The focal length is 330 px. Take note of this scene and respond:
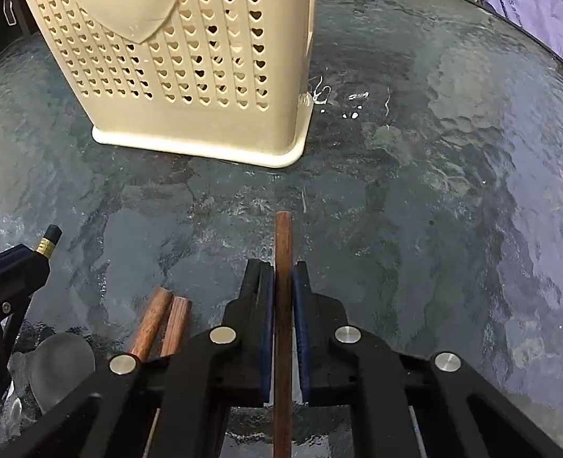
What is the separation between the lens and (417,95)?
0.194m

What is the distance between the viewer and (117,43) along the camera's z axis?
0.110 meters

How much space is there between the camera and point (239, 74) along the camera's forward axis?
12.1 centimetres

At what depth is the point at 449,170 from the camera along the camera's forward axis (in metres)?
0.163

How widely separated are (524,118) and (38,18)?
0.317 m

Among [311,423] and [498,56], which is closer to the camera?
[311,423]

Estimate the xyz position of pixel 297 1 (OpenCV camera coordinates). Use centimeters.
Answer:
(0.5, -7.5, 8.9)

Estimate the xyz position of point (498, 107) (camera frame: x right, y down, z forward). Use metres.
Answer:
(0.164, -0.085, 0.191)

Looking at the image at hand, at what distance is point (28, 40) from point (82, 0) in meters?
0.358

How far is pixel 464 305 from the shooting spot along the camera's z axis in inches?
5.00

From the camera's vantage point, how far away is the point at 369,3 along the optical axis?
0.273 metres

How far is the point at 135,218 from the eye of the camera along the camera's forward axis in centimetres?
15.1

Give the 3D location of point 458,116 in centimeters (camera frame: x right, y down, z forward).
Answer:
(11.9, -7.2, 18.5)

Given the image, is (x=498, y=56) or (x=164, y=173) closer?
(x=164, y=173)

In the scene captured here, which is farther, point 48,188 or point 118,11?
point 48,188

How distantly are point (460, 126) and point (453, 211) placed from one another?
70 millimetres

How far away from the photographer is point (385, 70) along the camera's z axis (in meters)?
0.209

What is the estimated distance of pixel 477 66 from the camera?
217mm

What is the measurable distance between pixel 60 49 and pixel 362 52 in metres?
0.211

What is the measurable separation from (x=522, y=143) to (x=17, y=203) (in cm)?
33.8

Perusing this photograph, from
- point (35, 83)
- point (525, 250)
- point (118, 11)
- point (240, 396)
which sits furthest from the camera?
point (35, 83)

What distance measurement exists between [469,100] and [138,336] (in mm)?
247

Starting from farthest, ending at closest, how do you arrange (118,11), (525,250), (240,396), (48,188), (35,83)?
1. (35,83)
2. (48,188)
3. (525,250)
4. (118,11)
5. (240,396)
